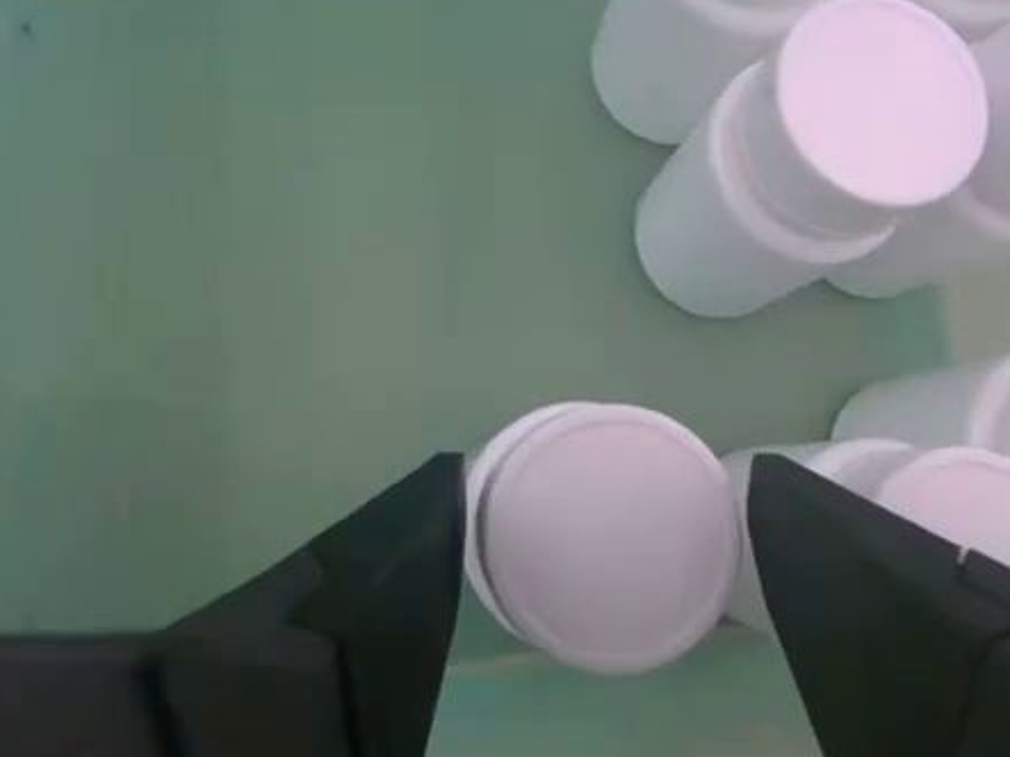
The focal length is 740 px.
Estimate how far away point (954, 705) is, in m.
0.061
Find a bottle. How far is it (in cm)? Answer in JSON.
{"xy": [605, 539], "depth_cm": 9.7}
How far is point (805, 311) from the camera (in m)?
0.182
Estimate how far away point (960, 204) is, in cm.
13.5
